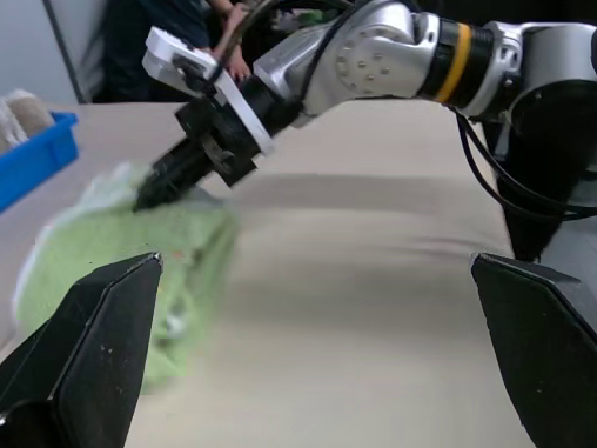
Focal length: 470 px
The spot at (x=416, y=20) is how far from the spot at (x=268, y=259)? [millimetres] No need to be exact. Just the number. 210
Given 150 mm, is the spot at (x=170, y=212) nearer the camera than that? No.
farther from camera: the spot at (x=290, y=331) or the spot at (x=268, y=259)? spot at (x=268, y=259)
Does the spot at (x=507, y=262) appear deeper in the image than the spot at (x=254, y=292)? No.
